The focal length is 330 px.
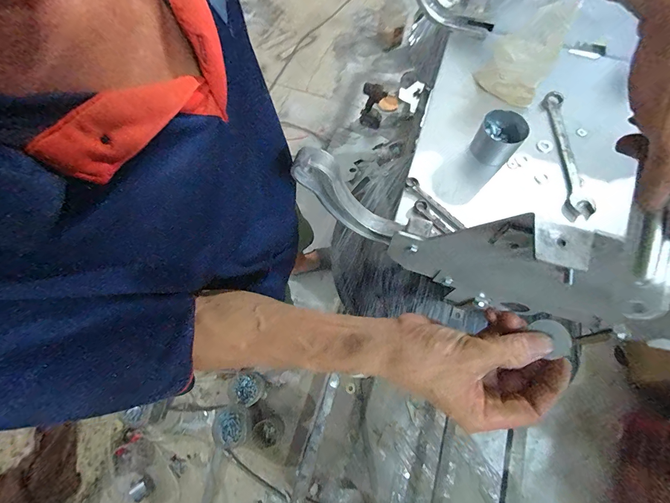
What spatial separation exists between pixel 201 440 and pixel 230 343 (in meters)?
1.214

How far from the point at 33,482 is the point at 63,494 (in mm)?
104

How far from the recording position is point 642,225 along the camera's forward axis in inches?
8.56

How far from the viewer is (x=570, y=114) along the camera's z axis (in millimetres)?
557

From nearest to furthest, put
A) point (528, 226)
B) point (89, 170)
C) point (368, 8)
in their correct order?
point (89, 170), point (528, 226), point (368, 8)

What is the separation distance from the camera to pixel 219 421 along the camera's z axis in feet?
4.027

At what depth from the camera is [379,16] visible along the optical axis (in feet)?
7.197

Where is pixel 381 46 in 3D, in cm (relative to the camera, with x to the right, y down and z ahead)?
(30.2, -133.7, 213.9)

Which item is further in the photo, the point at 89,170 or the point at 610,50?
the point at 610,50

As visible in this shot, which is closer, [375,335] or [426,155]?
[375,335]

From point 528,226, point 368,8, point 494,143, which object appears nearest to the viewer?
point 528,226

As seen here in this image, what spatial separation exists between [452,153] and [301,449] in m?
1.203

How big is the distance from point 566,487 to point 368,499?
2.485 feet

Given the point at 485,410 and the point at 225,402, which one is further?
the point at 225,402

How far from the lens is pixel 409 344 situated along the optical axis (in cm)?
25.1

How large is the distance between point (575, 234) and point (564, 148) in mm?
340

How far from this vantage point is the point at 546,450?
122.5 cm

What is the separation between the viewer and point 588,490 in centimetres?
123.9

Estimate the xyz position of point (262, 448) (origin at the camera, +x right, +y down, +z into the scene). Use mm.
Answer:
(-262, 711, 1187)

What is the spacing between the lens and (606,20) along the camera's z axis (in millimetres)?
560

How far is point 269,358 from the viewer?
0.305 meters

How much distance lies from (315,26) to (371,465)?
264.8 cm

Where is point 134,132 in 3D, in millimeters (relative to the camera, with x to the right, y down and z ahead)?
(-107, -64, 175)
